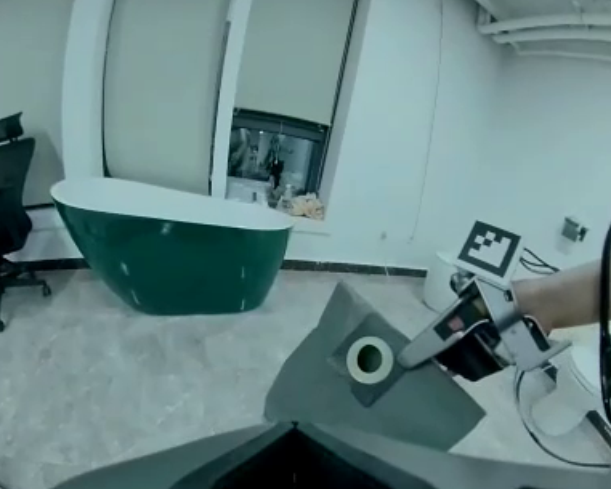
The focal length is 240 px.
Q1. i need the depth for the bag located at (379, 380)
In feet, please.
A1. 0.8 feet

Q2. Estimate the distance that separates the spot at pixel (271, 255) and the spot at pixel (308, 307). In feet, please.
A2. 1.6 feet

Q3. I need to know which is nearer the camera, the spot at pixel (286, 303) or the green tub located at (173, 241).
A3. The green tub located at (173, 241)

Q4. What distance is the spot at pixel (363, 186) from the camera at, in feet?
A4. 6.5 feet

Q5. what depth is the spot at pixel (80, 444) at
In feet, please.
A5. 1.4 feet

Q6. How far back is the spot at pixel (308, 307) relative to the spot at pixel (271, 255), as seen by the camera, in feet?
A6. 0.9 feet

Q7. How much distance separates the camera from the spot at pixel (311, 239), in feet?
A7. 6.6 feet

Q8. If I'm looking through this camera, how far away is the spot at pixel (108, 295), in feet?
A8. 3.9 feet

